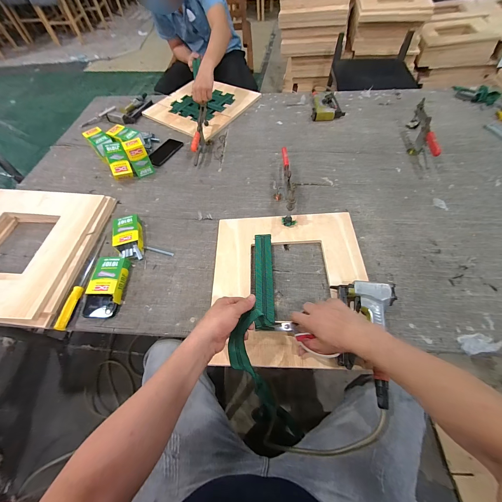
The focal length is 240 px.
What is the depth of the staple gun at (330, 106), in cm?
110.2
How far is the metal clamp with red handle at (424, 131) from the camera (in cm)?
88.7
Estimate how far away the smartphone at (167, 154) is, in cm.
99.0
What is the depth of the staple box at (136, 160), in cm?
87.7
